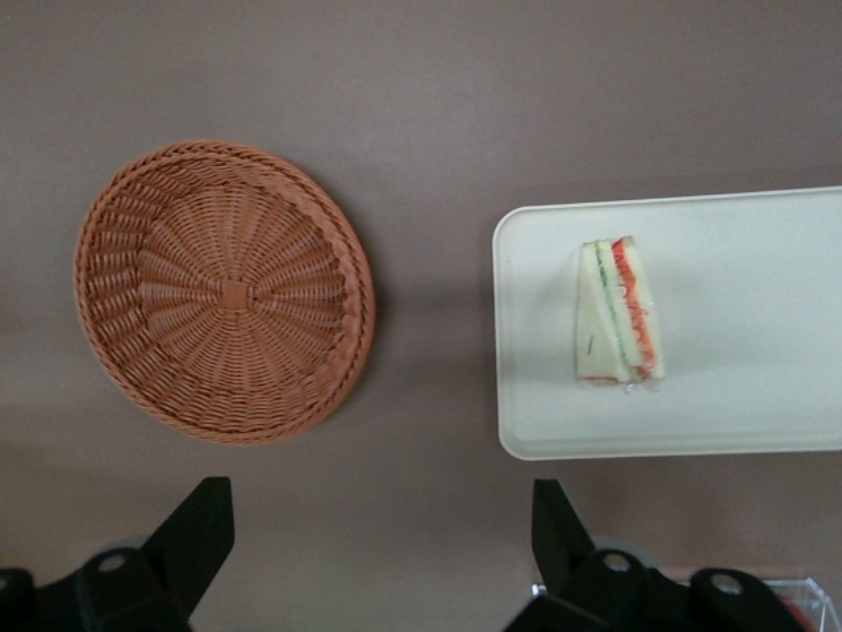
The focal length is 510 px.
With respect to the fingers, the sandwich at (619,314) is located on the right.
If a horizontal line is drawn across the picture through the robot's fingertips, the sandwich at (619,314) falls above it.
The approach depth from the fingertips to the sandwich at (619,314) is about 29.1 centimetres.
